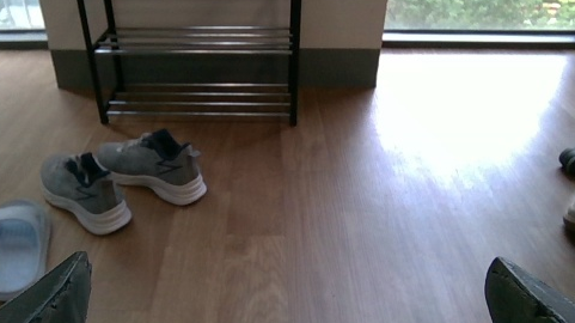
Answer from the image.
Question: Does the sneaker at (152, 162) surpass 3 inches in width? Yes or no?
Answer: yes

